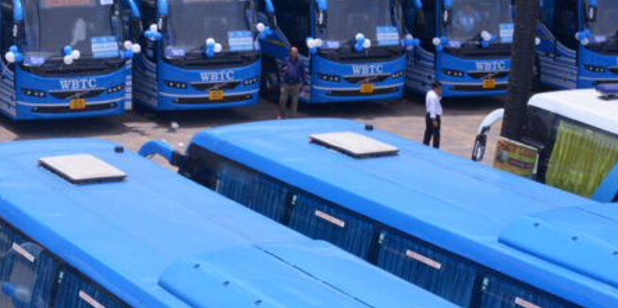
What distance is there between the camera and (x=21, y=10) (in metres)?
19.4

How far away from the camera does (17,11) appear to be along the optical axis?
19.3m

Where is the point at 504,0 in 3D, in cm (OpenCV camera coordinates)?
(383, -300, 2350)

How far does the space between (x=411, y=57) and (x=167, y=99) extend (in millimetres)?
5589

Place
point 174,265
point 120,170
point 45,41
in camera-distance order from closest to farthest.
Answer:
1. point 174,265
2. point 120,170
3. point 45,41

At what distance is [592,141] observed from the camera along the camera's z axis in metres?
12.2

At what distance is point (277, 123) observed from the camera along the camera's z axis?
1232 cm

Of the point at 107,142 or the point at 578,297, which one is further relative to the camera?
the point at 107,142

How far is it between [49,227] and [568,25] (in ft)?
55.6

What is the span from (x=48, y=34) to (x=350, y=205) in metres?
11.2

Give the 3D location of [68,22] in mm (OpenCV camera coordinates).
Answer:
(-4060, -2214, 19927)

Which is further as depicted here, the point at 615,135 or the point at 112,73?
the point at 112,73

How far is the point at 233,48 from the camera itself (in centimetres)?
2126

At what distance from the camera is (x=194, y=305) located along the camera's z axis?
7.17 metres

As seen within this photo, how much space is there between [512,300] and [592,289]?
71cm

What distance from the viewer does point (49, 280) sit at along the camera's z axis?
8500mm

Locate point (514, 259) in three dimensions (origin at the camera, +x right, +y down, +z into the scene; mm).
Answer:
(1459, 753, 8553)

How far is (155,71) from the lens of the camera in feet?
69.5

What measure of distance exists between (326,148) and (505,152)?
2.55 metres

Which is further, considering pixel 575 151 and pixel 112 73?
pixel 112 73

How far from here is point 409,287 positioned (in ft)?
24.2

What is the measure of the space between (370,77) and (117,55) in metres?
5.00

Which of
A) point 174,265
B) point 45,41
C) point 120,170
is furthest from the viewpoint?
point 45,41
